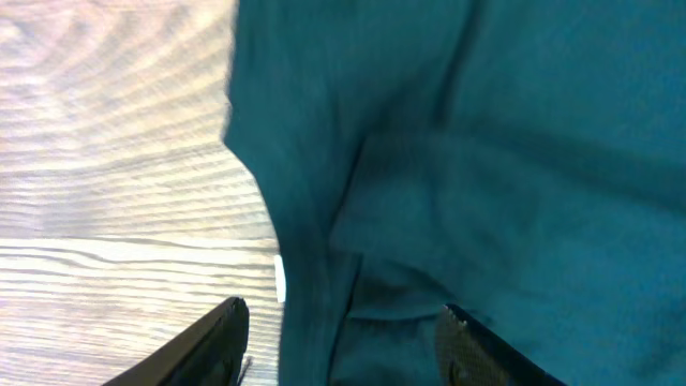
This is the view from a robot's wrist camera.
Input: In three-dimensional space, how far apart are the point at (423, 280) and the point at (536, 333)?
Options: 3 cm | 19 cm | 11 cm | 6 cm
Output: 6 cm
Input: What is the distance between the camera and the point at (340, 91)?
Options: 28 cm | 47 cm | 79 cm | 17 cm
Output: 17 cm
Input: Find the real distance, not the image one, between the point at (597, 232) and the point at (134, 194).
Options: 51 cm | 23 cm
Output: 23 cm
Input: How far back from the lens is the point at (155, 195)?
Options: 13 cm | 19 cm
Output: 19 cm
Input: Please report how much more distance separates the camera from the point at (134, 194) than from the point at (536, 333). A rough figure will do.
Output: 3 cm
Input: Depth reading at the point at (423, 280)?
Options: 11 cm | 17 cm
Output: 17 cm
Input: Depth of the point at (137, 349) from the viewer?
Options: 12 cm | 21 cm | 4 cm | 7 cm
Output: 21 cm
